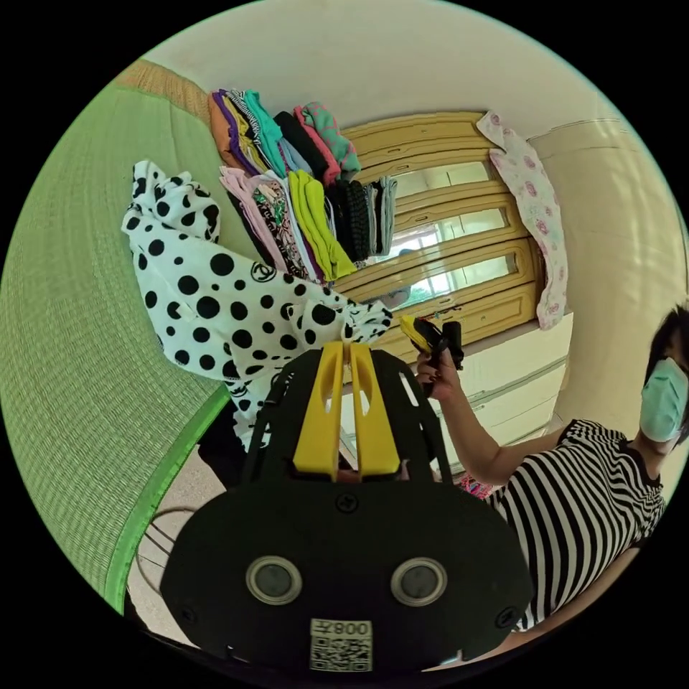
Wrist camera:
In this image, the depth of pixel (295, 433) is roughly 7.2 centimeters.
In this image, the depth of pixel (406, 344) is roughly 158.9 centimeters.
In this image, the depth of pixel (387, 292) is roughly 141.6 centimeters.
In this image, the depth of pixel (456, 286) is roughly 137.0 centimeters.
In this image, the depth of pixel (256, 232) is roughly 45.9 centimeters.
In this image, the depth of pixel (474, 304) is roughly 139.1 centimeters.
